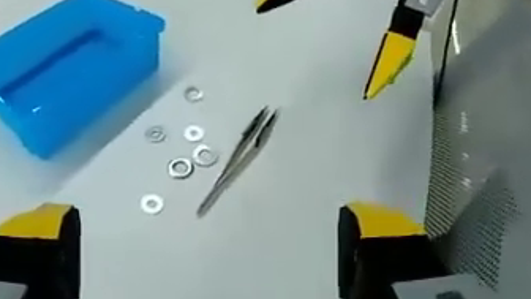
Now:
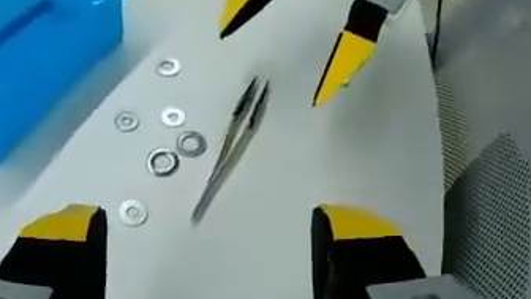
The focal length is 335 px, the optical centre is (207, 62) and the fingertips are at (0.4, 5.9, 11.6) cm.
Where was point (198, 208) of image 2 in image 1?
[204, 206]
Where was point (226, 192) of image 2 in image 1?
[229, 195]
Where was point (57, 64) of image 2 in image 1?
[102, 85]
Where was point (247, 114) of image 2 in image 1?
[254, 136]
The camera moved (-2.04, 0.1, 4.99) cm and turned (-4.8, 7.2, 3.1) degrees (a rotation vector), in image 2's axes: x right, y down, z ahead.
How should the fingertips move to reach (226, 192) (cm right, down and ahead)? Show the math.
Match in image 1: (229, 195)
Lens distortion: small
With the camera's turn undone = (229, 195) rotated by (4.8, -7.2, -3.1) degrees = (193, 163)
Parallax in x = 193 - 226 = -33 px
Pixels from centre = 193 - 207 = -14 px
Depth = (focal length · move right - pixels from centre · move ahead) / parallax = (335 · (-2.04) - (-14) · 4.99) / (-33) = (-683.4 - (-69.86)) / (-33) = -613.54 / (-33) = 18.6 cm
Right of the camera ≈ 1.1 cm
Down from the camera ≈ 7.6 cm
Offset = (right, down, depth) - fingertips = (1.1, 7.6, 18.6) - (0.4, 5.9, 11.6) = (0.7, 1.7, 7.0) cm
Between the fingers? no
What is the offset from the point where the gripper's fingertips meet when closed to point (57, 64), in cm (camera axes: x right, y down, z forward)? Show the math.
Match in image 1: (102, 85)
Lens distortion: too large to triangulate
Estimated depth ≈ 20.9 cm
Right of the camera ≈ -10.1 cm
Down from the camera ≈ 0.1 cm
Offset = (right, down, depth) - fingertips = (-10.1, 0.1, 20.9) - (0.4, 5.9, 11.6) = (-10.5, -5.8, 9.3) cm
Between the fingers? no
